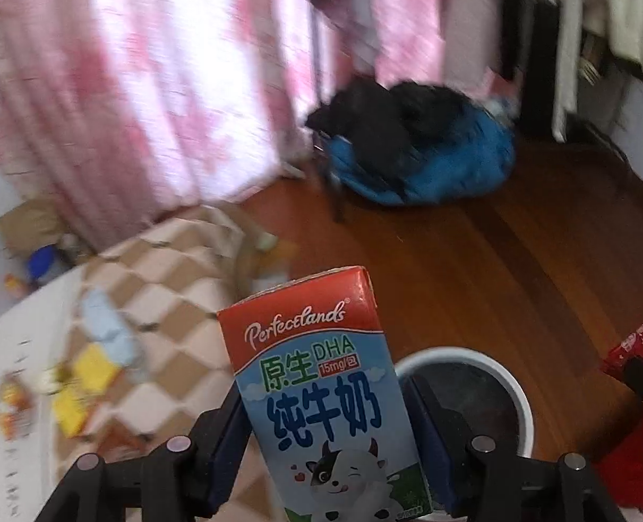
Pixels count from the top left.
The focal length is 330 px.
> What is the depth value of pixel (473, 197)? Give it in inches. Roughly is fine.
39 inches
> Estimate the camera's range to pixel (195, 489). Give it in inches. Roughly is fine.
2 inches
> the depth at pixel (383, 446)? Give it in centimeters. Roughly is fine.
8 centimeters
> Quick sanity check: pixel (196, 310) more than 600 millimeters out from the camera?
nope
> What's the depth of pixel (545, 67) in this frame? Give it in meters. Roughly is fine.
0.62 meters
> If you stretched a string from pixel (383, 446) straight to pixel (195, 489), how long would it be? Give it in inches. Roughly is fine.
2 inches
